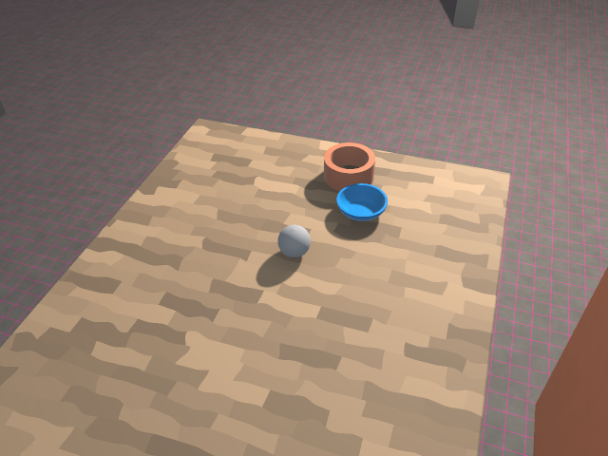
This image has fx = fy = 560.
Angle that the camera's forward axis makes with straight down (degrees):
46
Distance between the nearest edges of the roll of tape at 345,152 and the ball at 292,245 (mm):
160
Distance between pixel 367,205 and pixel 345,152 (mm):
140
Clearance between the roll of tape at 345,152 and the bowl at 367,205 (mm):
10
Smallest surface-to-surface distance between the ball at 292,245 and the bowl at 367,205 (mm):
89
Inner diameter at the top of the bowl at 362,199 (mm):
85
